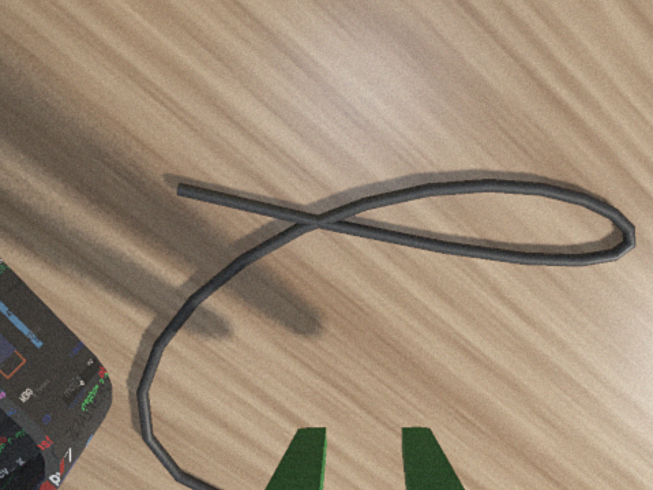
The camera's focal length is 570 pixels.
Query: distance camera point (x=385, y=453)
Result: 7.7 inches
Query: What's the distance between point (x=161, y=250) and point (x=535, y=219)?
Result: 4.4 inches
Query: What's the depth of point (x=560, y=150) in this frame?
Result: 6.1 inches
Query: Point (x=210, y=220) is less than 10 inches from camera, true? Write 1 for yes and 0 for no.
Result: 1
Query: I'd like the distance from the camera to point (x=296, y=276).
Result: 6.8 inches
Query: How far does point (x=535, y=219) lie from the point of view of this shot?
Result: 6.4 inches
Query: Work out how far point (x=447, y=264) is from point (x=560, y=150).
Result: 1.8 inches
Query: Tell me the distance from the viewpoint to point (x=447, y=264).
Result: 6.7 inches
